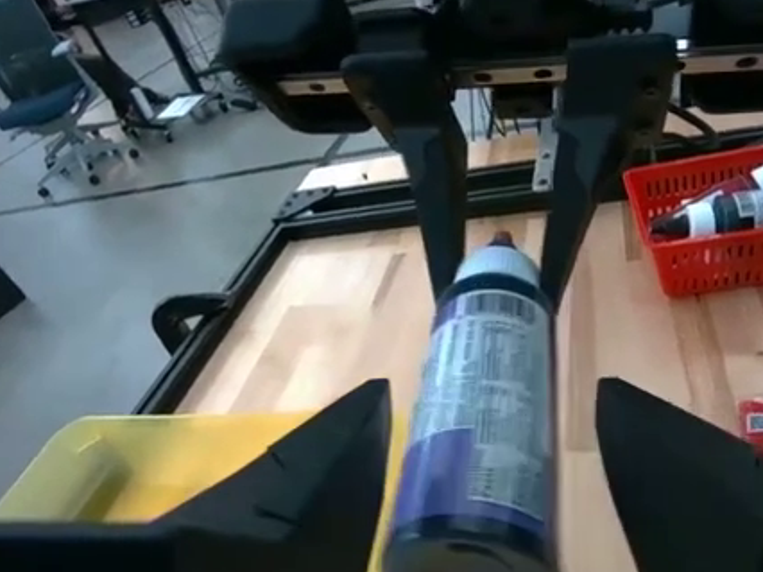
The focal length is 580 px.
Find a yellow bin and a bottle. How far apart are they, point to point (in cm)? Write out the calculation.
Yellow bin: pixel (122, 465), depth ≈ 40.0 cm
Bottle: pixel (471, 540), depth ≈ 9.5 cm
Difference in the image plane ≈ 24.1 cm
Depth difference = 40.0 − 9.5 = 30.5 cm
Straight-line distance = √(difference in the image plane² + depth difference²) = √(24.1² + 30.5²) = 38.9 cm
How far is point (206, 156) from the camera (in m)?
3.88
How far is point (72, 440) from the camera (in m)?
0.38
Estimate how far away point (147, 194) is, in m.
3.58
